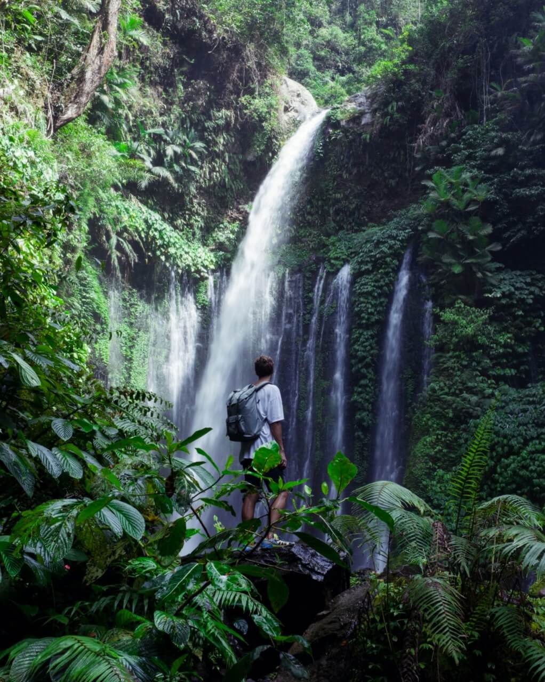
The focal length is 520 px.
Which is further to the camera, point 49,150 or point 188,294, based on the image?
point 188,294

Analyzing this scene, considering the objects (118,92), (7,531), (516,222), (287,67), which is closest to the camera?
(7,531)

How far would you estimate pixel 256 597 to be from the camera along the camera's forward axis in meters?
2.17

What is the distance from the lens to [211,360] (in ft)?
52.9

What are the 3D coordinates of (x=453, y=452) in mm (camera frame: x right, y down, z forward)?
(3592, 2223, 10398)

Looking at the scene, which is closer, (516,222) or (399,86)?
(516,222)

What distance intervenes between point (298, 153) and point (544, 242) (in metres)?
8.84

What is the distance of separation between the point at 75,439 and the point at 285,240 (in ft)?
51.1

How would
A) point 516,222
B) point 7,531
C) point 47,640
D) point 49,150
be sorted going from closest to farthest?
point 47,640
point 7,531
point 49,150
point 516,222

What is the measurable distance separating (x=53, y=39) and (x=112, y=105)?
2.51m

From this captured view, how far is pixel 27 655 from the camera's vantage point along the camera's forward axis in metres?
1.14

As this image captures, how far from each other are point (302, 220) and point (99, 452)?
1599cm

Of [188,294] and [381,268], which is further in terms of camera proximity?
[188,294]

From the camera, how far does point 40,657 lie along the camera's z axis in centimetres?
103

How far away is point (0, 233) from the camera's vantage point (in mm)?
2457

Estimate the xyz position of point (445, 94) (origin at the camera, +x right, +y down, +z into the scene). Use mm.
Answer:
(4880, -6977, 14781)

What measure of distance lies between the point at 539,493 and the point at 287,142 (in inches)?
564

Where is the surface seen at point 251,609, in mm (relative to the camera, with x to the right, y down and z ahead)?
(-52, 680, 1323)

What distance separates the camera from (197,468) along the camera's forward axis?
1789 mm

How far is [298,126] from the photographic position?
62.2 feet

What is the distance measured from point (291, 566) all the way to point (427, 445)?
8253 millimetres

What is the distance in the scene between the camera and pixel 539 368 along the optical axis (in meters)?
11.3

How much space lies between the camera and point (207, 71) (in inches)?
719
